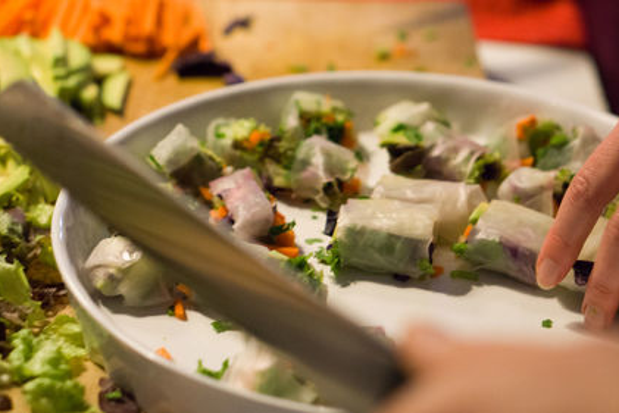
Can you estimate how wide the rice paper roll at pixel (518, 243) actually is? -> Close to 3.4 centimetres.
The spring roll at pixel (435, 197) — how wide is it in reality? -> 2.8 centimetres or so.
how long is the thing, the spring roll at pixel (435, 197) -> Estimated 4.8 centimetres.
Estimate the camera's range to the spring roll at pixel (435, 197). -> The spring roll at pixel (435, 197) sits about 58.8 centimetres away.
